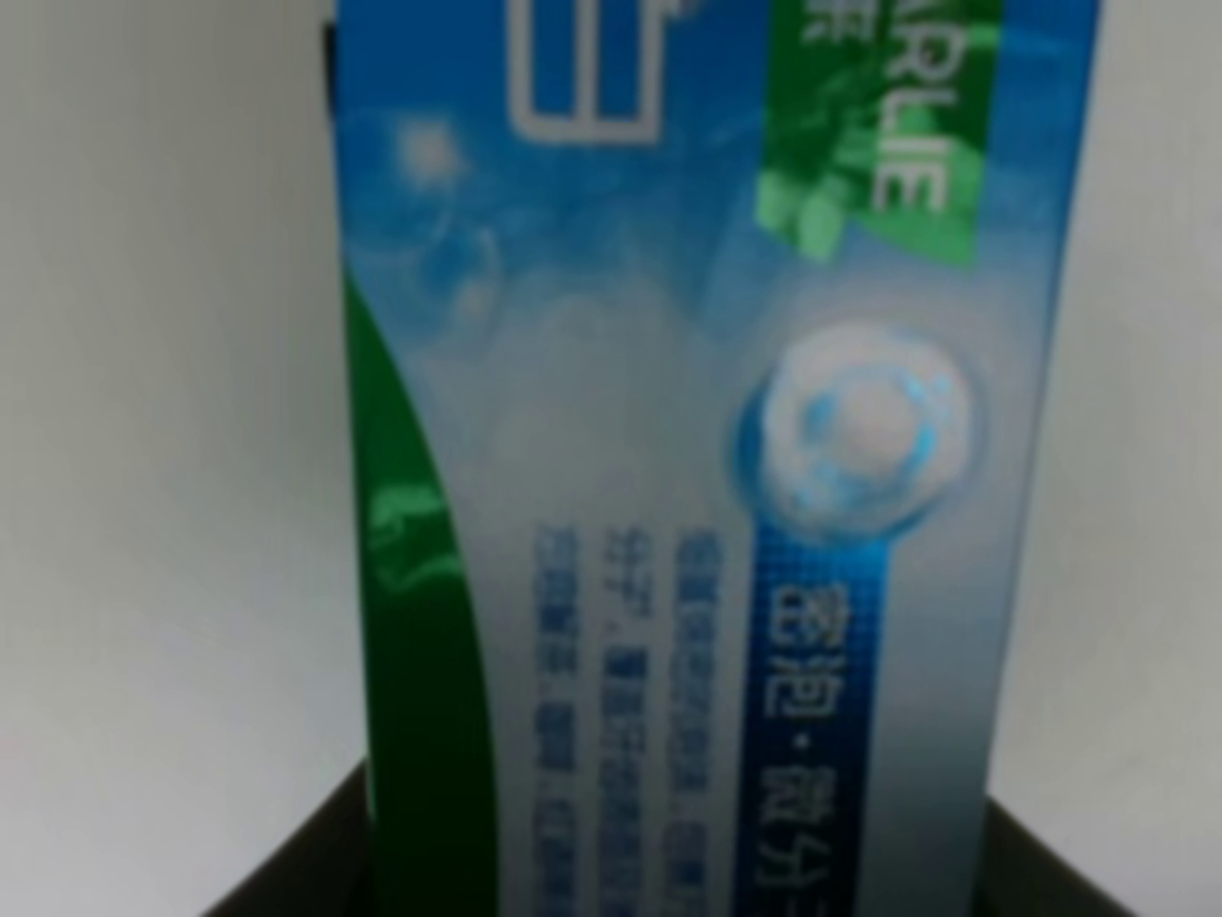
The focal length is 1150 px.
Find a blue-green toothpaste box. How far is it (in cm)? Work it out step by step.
Location: (701, 268)
Endpoints: (358, 458), (1032, 458)
Apparent size = 1032 - 358 = 674 px
Real size: about 4.3 cm
Distance = focal length * real size / apparent size = 1150 * 4.3 / 674 = 7.3 cm
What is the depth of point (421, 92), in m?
0.07
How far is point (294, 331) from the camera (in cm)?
12.5
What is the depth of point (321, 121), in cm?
11.7
